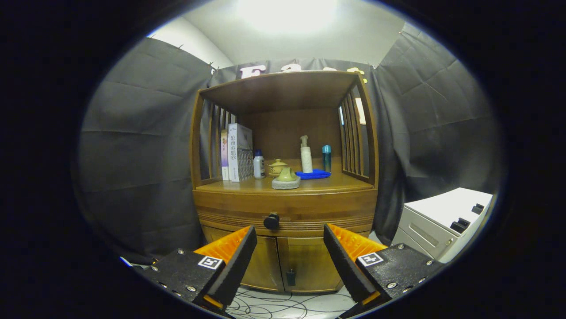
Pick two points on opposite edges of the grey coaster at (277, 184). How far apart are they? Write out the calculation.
Physical size ≈ 8.3 cm
Edges: (272, 184), (300, 182)
Size in pixels = √((300 - 272)² + (184 - 182)²) = 28 px
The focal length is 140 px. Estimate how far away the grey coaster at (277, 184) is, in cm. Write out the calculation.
Distance = focal length × physical size / size in pixels = 140 × 8.3 / 28 = 41.5 cm
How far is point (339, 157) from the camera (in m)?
0.774
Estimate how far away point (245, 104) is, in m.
0.613
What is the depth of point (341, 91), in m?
0.495
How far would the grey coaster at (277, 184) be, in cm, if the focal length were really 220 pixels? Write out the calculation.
Distance = focal length × physical size / size in pixels = 220 × 8.3 / 28 = 65.2 cm
